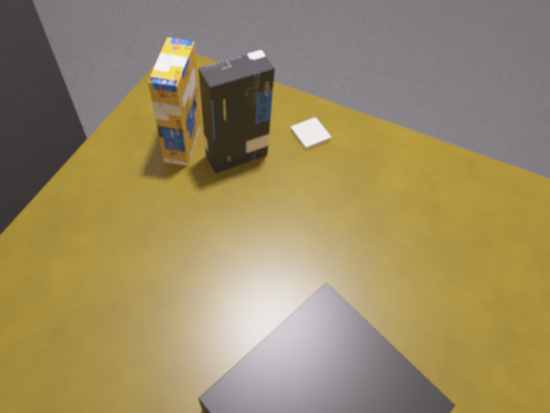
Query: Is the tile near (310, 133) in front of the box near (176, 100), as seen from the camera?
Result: No
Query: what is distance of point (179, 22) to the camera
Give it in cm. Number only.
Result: 216.3
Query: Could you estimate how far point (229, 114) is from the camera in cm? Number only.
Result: 62.1
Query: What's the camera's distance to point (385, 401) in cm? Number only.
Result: 48.7
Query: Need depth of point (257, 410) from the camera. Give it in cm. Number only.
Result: 47.4
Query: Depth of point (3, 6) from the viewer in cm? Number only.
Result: 88.7
